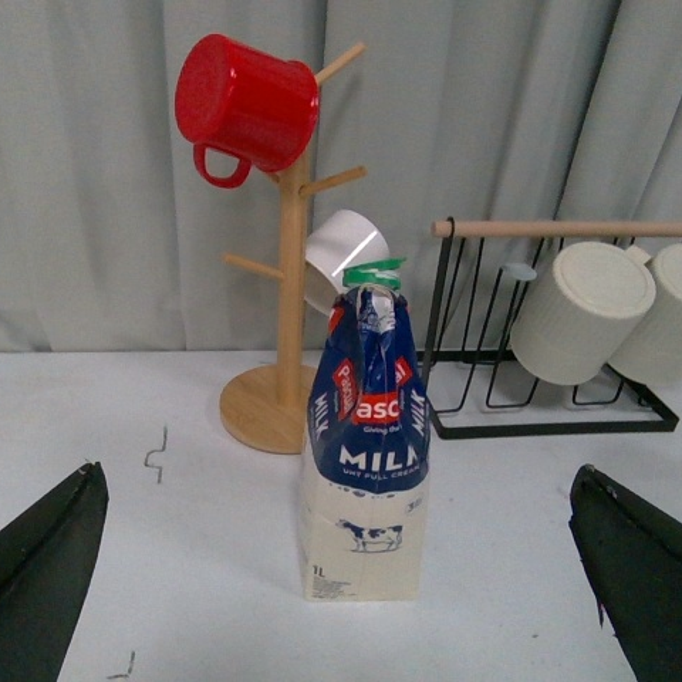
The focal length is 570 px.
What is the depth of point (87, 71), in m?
0.45
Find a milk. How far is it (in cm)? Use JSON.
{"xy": [370, 455], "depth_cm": 28.0}
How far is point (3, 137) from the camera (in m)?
0.46
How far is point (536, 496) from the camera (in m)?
0.45
